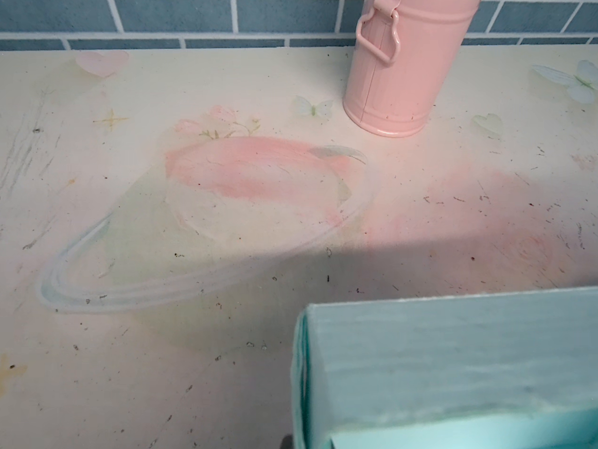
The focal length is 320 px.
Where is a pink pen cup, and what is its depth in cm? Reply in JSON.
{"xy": [412, 25], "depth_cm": 25.0}
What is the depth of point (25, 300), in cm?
21.2
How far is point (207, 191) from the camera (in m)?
0.272
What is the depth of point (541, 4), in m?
0.437
